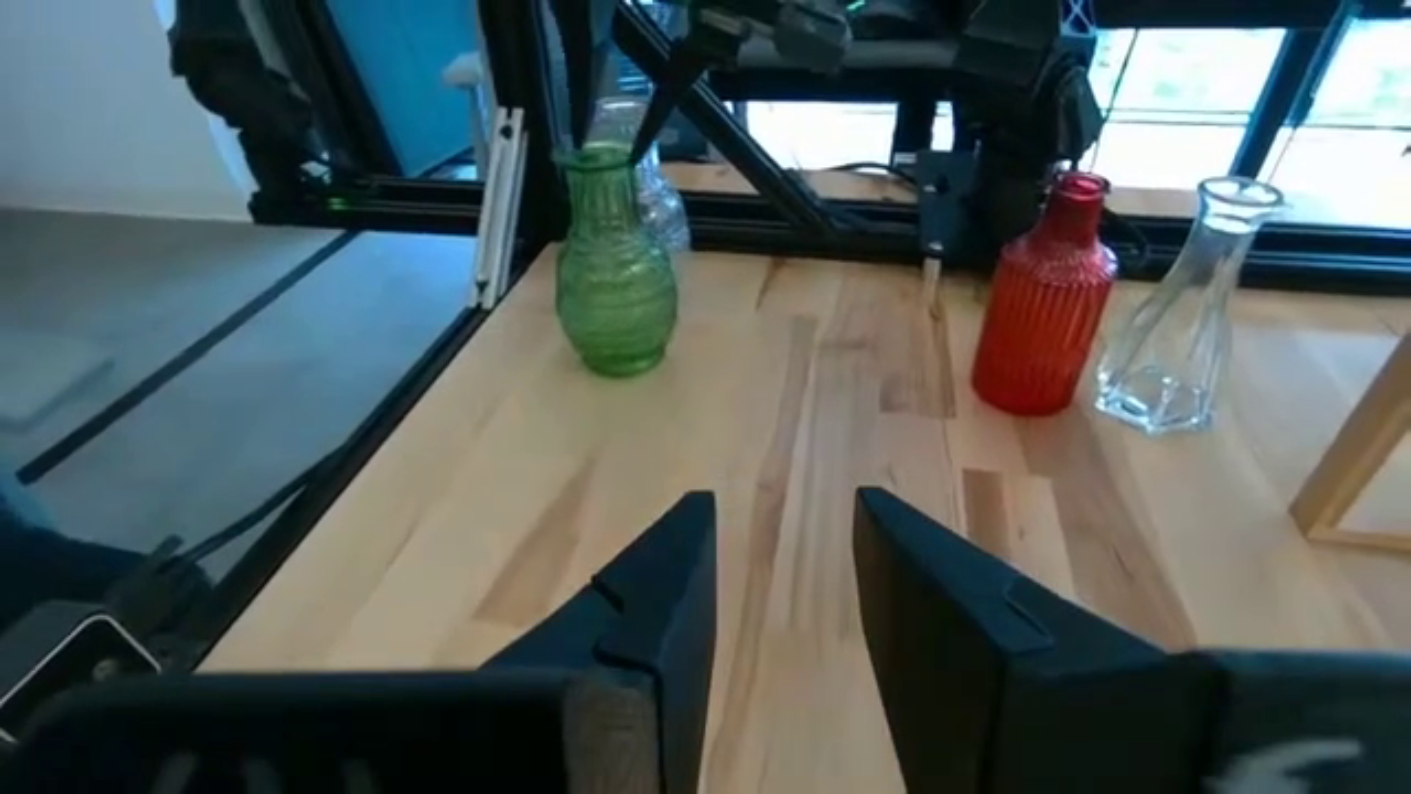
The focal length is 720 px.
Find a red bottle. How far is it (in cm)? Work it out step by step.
Location: (1054, 272)
Edges: (1009, 412), (1087, 175)
Size in pixels = sqrt((1087 - 1009)^2 + (412 - 175)^2) = 250 px
Real size: about 13.2 cm
Distance from the camera = focal length * real size / size in pixels = 720 * 13.2 / 250 = 38.0 cm
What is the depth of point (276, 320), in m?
2.23
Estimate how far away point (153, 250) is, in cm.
267.0
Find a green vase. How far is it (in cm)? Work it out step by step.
Location: (614, 298)
Edges: (616, 144), (616, 376)
Size in pixels = 376 - 144 = 232 px
Real size: about 13.4 cm
Distance from the camera = focal length * real size / size in pixels = 720 * 13.4 / 232 = 41.6 cm
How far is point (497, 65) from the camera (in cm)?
52.2
